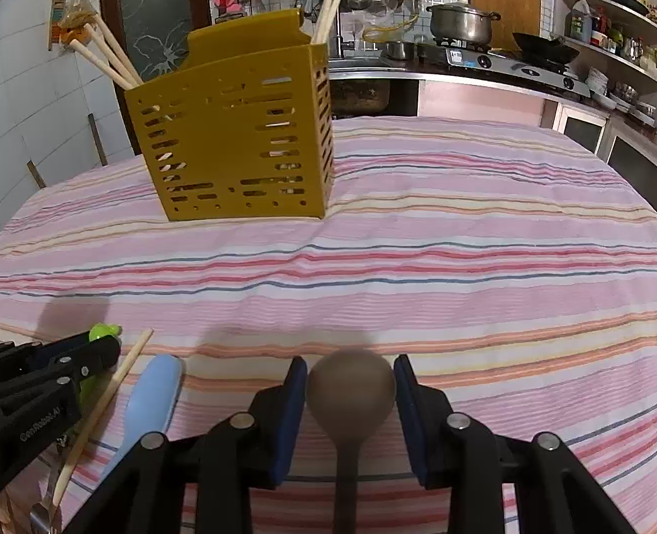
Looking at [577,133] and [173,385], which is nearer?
[173,385]

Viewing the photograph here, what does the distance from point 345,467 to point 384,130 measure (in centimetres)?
34.7

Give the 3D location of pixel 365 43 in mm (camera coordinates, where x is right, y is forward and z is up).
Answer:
(147, 1113, 1014)

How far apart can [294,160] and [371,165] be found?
102mm

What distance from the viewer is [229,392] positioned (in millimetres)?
135

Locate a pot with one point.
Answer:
(460, 23)

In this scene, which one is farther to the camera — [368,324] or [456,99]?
[456,99]

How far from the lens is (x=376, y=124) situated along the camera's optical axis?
35.3 centimetres

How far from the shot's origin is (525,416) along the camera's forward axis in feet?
0.36

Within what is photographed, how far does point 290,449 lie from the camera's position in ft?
0.25

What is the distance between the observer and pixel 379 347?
0.15m

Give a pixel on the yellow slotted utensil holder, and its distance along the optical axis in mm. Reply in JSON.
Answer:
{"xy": [238, 140], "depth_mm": 200}

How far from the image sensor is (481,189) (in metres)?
0.24

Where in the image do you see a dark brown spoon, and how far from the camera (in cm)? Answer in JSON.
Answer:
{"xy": [350, 395], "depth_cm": 10.4}

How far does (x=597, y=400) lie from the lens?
10.1 centimetres

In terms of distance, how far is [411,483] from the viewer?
0.319ft

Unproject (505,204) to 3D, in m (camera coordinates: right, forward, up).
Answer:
(0.148, 0.225, 0.055)

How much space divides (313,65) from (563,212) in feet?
0.78

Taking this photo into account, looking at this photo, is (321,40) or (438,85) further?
(438,85)

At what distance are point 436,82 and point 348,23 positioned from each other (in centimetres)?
58.7
